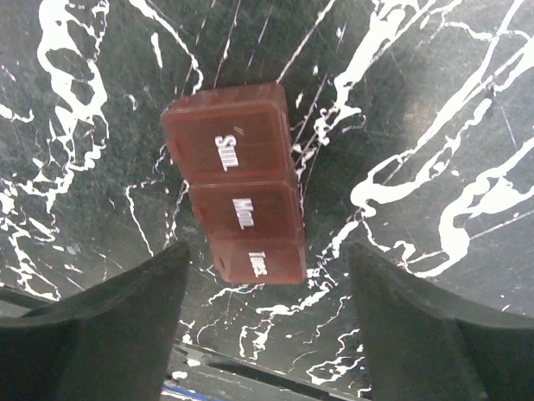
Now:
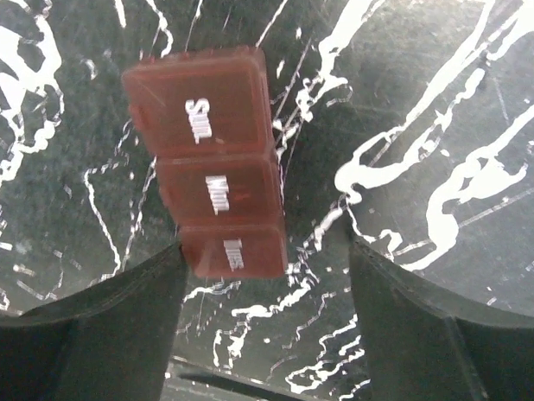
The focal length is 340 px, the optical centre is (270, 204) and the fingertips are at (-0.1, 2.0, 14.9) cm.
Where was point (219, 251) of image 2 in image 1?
[245, 261]
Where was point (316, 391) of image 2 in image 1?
[336, 383]
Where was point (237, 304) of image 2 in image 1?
[261, 303]
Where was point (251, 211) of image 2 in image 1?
[273, 228]
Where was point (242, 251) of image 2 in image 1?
[265, 261]
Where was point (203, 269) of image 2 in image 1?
[231, 274]
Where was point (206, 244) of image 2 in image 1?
[233, 254]
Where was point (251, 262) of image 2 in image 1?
[273, 270]
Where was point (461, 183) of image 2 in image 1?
[471, 200]
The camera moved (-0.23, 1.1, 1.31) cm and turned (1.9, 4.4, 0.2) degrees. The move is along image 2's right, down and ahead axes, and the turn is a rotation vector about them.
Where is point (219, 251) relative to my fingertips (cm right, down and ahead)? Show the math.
In image 1: (245, 261)
Lens distortion: small
Corrected for the turn = (245, 261) rotated by (-1.9, -4.4, -0.2) degrees = (219, 273)
Parallax in y = 273 - 251 = 22 px
Pixels from centre = 273 - 204 = 69 px
Depth = (focal length · move down - pixels from centre · move ahead) / parallax = (340 · 1.1 - 69 · 1.31) / 22 = (374 - 90.39) / 22 = 283.61 / 22 = 12.9 cm
Right of the camera = (x - centre x) · depth / focal length = (219 - 270) · 12.9 / 340 = -1.9 cm
Down from the camera = (y - centre y) · depth / focal length = (251 - 204) · 12.9 / 340 = 1.8 cm
Offset = (right, down, depth) - fingertips = (-1.9, 1.8, 12.9) - (-0.1, 2.0, 14.9) = (-1.8, -0.2, -2.0) cm
Would closing now pinch that exact spot? maybe
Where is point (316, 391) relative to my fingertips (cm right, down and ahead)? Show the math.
In image 1: (336, 383)
Lens distortion: small
Corrected for the turn = (336, 383) rotated by (-1.9, -4.4, -0.2) degrees = (311, 395)
Parallax in x = 311 - 316 = -5 px, too small to triangulate
Depth by eye ≈ 24.6 cm
Right of the camera = (x - centre x) · depth / focal length = (316 - 270) · 24.6 / 340 = 3.3 cm
Down from the camera = (y - centre y) · depth / focal length = (391 - 204) · 24.6 / 340 = 13.5 cm
Offset = (right, down, depth) - fingertips = (3.3, 13.5, 24.6) - (-0.1, 2.0, 14.9) = (3.4, 11.5, 9.7) cm
Would closing now pinch that exact spot? no
